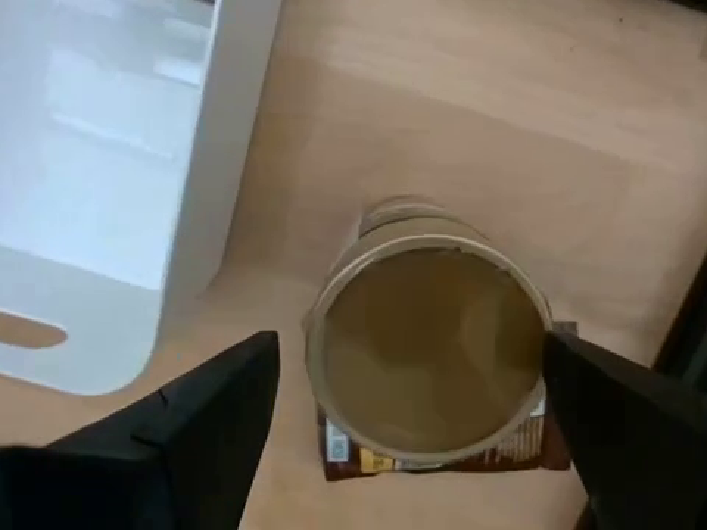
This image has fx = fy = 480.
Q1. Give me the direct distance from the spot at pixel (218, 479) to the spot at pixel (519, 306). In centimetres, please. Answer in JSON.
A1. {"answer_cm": 7.1}

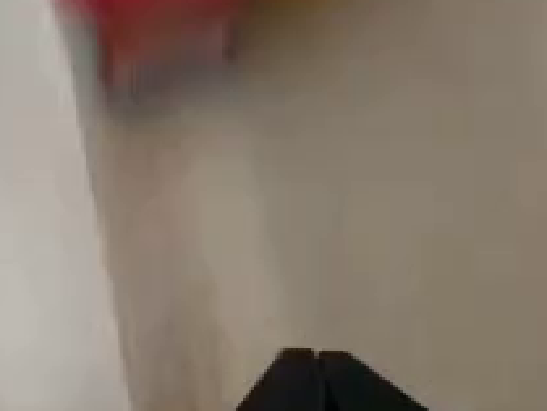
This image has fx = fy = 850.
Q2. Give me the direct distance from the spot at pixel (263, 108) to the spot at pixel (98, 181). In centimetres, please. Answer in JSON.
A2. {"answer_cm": 5.2}

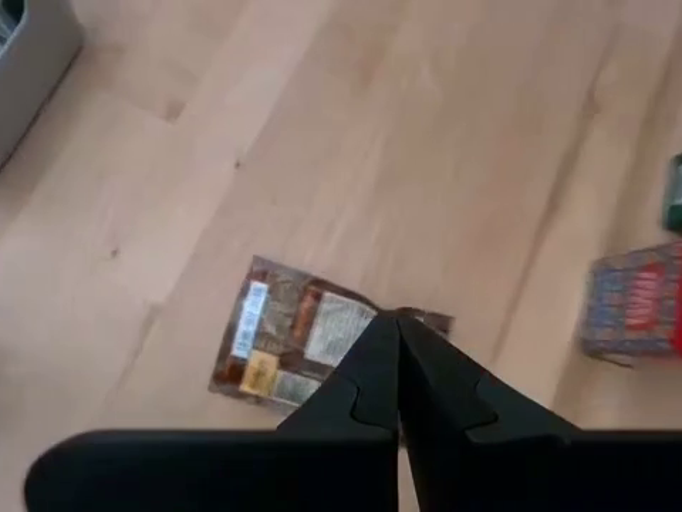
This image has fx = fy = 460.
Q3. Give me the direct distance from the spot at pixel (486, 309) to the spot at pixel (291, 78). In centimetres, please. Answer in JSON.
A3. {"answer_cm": 19.1}

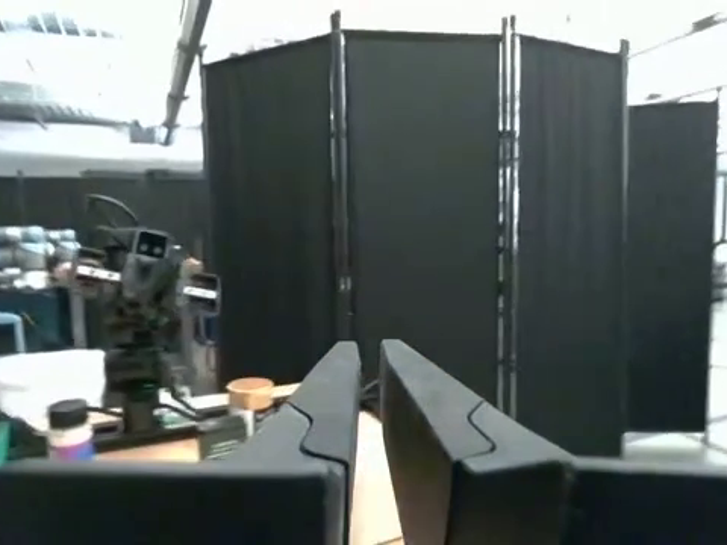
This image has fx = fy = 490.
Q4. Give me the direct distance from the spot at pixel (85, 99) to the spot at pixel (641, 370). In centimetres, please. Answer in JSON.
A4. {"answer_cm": 485.7}

